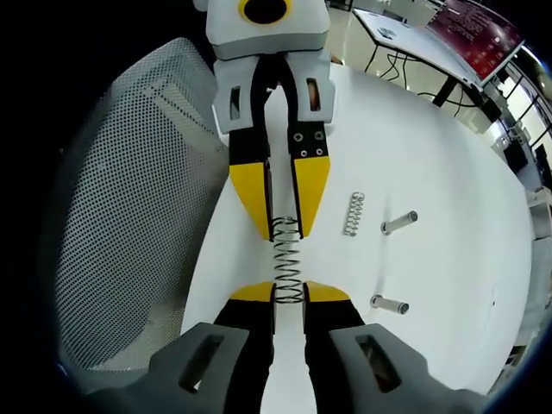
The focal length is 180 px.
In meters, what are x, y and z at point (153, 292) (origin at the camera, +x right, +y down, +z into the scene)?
(-0.153, 0.105, 0.157)

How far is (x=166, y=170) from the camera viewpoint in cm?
17.1

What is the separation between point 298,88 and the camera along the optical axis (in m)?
0.099

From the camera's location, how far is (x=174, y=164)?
0.588 ft

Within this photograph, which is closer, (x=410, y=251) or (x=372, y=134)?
(x=410, y=251)

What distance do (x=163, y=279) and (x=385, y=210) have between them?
0.288m

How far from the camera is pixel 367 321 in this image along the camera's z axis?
6.26 inches

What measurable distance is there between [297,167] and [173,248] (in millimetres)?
184

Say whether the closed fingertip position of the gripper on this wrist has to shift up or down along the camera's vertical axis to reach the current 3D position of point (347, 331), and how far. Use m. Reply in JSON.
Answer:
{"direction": "up", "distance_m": 0.017}

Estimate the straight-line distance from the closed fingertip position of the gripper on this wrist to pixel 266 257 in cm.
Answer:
6.6

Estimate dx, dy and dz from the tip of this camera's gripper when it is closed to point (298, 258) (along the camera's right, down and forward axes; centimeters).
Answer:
(1.3, -0.5, 6.2)

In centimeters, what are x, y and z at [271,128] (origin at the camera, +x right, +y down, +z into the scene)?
(-1.7, -11.1, 25.0)

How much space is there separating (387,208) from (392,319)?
14.2 centimetres

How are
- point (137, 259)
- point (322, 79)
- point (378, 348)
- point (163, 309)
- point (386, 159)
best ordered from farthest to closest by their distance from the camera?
point (386, 159) > point (163, 309) > point (137, 259) > point (322, 79) > point (378, 348)

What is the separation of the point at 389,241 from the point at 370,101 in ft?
0.860

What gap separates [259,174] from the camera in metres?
0.107

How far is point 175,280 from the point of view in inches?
7.60

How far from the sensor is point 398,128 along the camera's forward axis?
0.258 m

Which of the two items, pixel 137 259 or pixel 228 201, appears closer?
pixel 137 259

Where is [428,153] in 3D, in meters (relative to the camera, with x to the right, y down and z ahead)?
(0.261, -0.090, 0.241)

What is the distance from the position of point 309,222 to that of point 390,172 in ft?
0.622

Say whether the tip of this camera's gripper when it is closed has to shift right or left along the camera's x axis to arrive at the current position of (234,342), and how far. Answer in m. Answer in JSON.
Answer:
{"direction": "left", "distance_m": 0.020}

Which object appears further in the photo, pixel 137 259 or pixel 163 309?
pixel 163 309

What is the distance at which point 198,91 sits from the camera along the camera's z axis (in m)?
0.178

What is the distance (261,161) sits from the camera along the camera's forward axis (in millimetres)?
107

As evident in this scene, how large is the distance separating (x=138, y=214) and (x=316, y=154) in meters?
0.176

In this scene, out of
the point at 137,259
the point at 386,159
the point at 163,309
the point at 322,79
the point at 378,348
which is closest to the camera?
the point at 378,348
